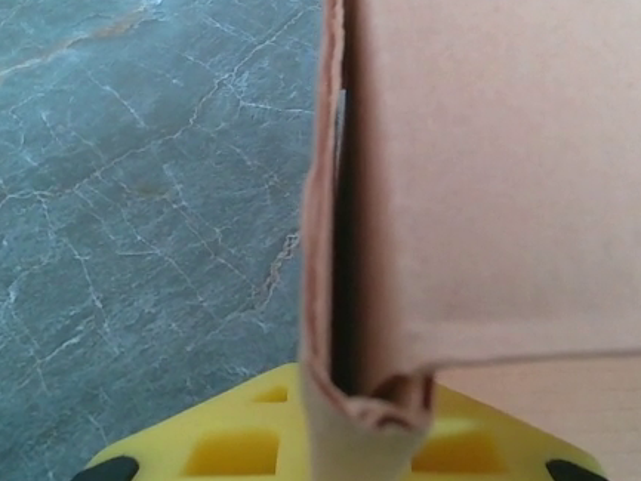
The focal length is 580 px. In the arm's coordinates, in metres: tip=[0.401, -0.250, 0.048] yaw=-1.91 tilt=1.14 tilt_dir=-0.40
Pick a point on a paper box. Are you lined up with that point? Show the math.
Paper box: pixel (563, 167)
Where the gripper would land if it went straight down: (340, 395)
Gap right in the picture ≈ 0.016 m
Gap up in the picture ≈ 0.005 m
Picture right, in the arm's axes = (cos(yaw), sin(yaw)) = (cos(-1.91), sin(-1.91)) = (-0.333, -0.943)
Picture up, in the arm's axes = (-sin(yaw), cos(yaw)) = (0.943, -0.333)
Move = gap right * picture right + gap up * picture up = 0.016 * (-0.333, -0.943) + 0.005 * (0.943, -0.333) = (-0.001, -0.017) m
Goal = tip + move = (0.401, -0.250) + (-0.001, -0.017) = (0.400, -0.267) m
Distance to move = sqrt((-0.001)^2 + (-0.017)^2) = 0.017 m
Lined up (within 0.02 m)? 0.017 < 0.02, so yes
